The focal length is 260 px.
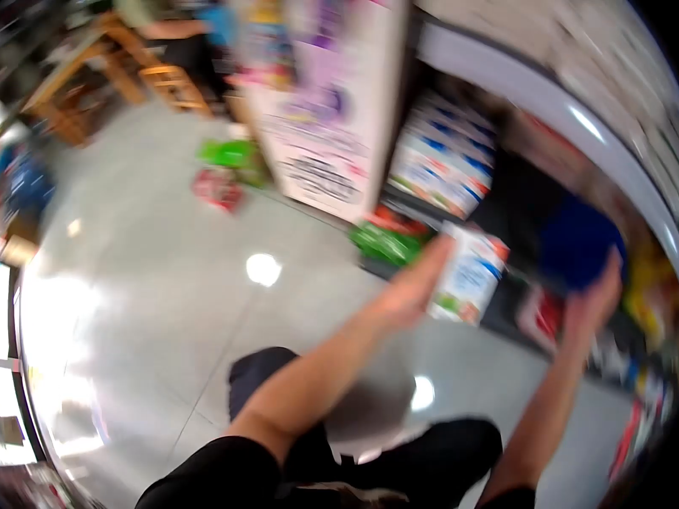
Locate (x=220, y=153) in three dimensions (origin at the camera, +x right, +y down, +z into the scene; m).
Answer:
(-0.424, -0.366, 0.818)

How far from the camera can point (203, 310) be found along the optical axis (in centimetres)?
77.1

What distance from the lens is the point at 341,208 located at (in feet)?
2.351

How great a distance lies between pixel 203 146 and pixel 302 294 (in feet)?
2.201

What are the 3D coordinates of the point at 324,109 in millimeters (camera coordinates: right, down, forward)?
(-20, -242, 388)

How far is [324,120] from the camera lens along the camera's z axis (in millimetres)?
411

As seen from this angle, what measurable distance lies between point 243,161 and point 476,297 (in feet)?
2.692

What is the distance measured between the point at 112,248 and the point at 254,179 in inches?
31.41

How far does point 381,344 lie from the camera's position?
317 millimetres

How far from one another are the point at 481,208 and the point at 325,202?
422 millimetres

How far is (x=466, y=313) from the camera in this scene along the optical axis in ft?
0.945

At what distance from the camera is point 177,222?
0.832 meters

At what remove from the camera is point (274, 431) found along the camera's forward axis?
0.245 m

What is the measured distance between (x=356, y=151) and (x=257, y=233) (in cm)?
51.7

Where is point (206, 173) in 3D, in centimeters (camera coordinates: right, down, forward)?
(-45.1, -27.9, 77.8)

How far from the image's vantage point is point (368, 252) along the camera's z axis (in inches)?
26.30

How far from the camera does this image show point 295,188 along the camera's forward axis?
727 millimetres

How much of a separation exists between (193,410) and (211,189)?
76.8cm
